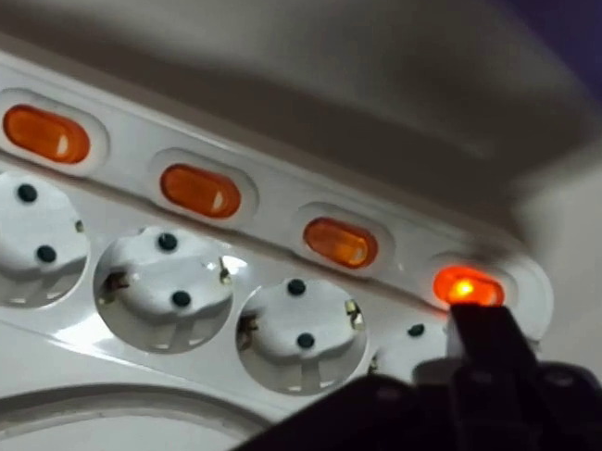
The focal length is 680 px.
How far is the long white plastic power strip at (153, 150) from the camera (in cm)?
19.2
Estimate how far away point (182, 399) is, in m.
0.247
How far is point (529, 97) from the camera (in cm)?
22.3
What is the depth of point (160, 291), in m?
0.210
